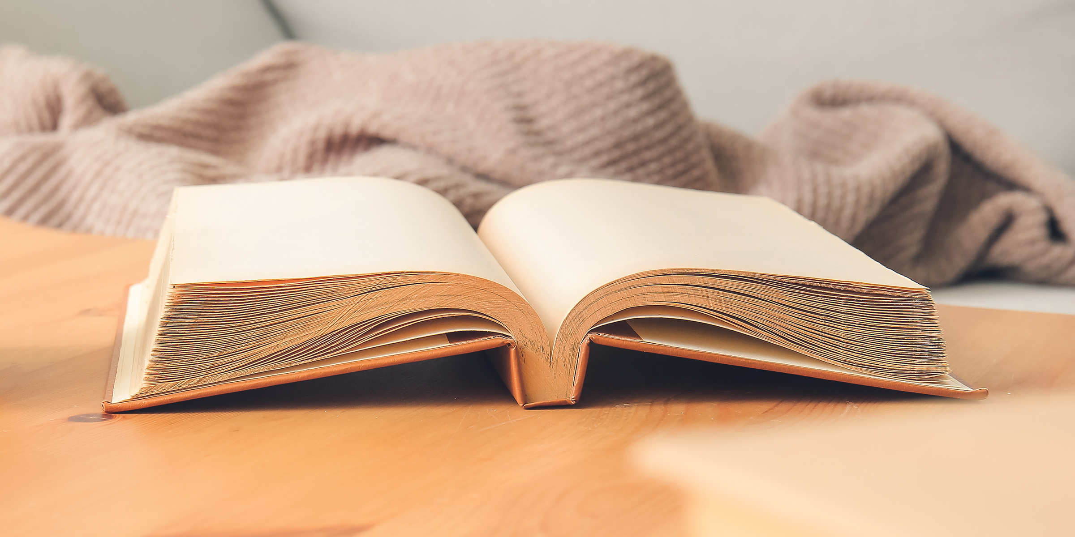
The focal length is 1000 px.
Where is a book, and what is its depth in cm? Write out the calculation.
Location: (509, 287)
Edges: (135, 287), (929, 293)
Apparent span = sqrt((929 - 135)^2 + (293 - 287)^2) = 794 px
Physical span ≈ 28.0 cm
Distance = focal length * physical span / apparent span = 1000 * 28.0 / 794 = 35.3 cm
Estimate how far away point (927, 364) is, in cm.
36.9
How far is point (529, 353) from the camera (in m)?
0.342
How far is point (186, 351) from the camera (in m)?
0.323
